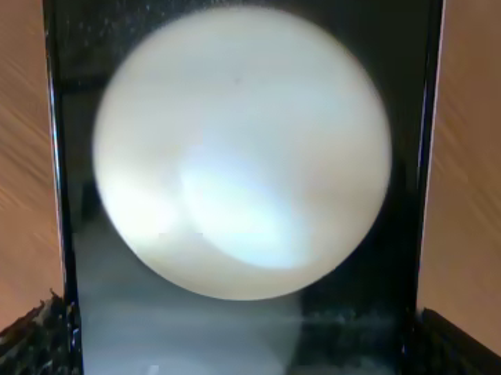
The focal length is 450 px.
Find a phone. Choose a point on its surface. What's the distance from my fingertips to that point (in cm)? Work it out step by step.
Where the fingertips would meet: pixel (243, 331), depth ≈ 9.5 cm
Phone: pixel (246, 173), depth ≈ 8.9 cm
Ahead = object depth − fingertip depth = 8.9 − 9.5 = -0.6 cm
Right of the fingertips ≈ 0.1 cm
Down from the fingertips ≈ -3.4 cm
Straight-line distance = √(ahead² + right² + down²) = √((-0.6)² + 0.1² + (-3.4)²) = 3.5 cm
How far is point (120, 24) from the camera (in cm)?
8.5
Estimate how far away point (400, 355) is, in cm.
9.7
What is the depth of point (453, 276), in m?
0.311
